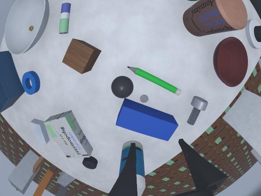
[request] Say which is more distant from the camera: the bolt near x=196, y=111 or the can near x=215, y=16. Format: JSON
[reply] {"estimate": "bolt"}
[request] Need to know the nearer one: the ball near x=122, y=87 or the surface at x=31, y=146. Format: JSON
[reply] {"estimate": "ball near x=122, y=87"}
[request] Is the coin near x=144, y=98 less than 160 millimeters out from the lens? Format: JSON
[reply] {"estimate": false}
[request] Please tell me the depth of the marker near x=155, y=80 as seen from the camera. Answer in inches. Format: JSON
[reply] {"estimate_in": 8.8}
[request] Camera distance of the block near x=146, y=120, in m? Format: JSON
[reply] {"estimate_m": 0.221}
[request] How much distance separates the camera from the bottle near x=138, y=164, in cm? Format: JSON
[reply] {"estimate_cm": 22.3}
